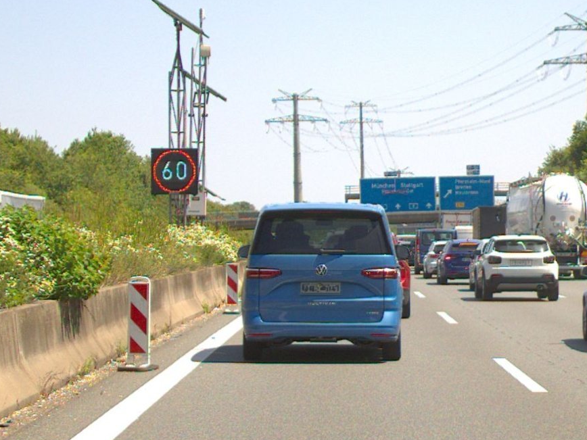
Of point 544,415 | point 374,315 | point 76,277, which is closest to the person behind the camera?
point 544,415

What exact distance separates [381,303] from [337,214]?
1145mm

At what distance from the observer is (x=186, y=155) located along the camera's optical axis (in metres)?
55.9

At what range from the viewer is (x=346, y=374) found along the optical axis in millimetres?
24469

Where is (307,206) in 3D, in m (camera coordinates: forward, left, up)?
(26.68, -0.16, 0.16)

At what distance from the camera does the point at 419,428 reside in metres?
17.8

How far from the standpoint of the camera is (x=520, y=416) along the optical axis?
18.8m

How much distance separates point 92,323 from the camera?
25134 mm

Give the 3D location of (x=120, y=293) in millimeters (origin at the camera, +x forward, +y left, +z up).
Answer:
(27837, 2074, -879)

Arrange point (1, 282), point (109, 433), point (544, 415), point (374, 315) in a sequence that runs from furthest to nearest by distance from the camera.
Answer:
point (374, 315)
point (1, 282)
point (544, 415)
point (109, 433)

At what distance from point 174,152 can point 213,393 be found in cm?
3488

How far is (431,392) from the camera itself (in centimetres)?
2173

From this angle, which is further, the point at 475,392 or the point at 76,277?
the point at 76,277

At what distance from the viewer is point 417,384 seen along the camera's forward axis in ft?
75.1

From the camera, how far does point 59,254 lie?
2380cm

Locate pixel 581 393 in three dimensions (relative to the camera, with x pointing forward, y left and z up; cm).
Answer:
(2144, -268, -161)

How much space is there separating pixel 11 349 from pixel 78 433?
2.20 metres

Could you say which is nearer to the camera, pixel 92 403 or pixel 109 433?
pixel 109 433

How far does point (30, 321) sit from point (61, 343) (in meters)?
1.77

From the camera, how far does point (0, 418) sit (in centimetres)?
1742

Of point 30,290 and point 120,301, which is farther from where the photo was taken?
point 120,301

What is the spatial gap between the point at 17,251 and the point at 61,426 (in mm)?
3231

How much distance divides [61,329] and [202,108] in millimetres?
34338
